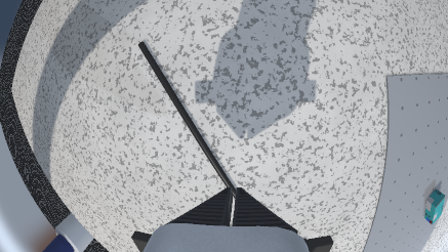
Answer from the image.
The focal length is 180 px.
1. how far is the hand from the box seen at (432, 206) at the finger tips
Around 0.360 metres to the box seen at (432, 206).
